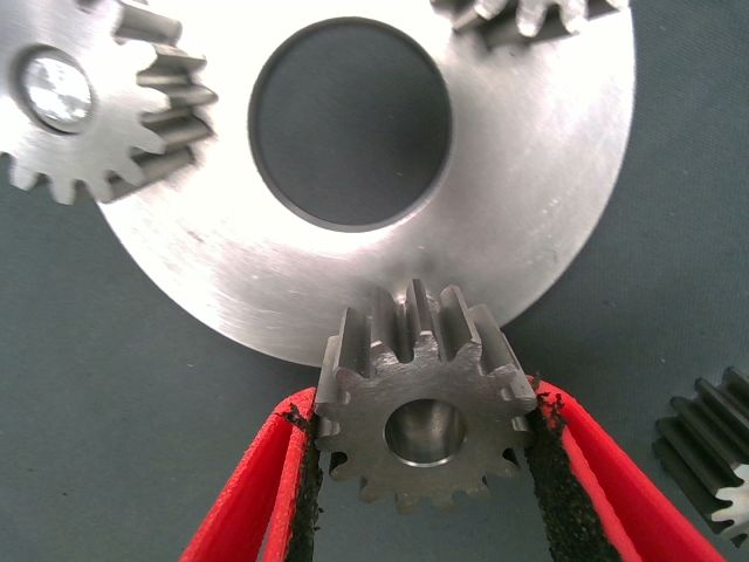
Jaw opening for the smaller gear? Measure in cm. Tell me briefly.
Approximately 3.8 centimeters.
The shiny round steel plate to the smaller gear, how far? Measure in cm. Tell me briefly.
Estimated: 6.5 centimeters.
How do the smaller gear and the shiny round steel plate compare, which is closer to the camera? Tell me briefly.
Closer: the smaller gear
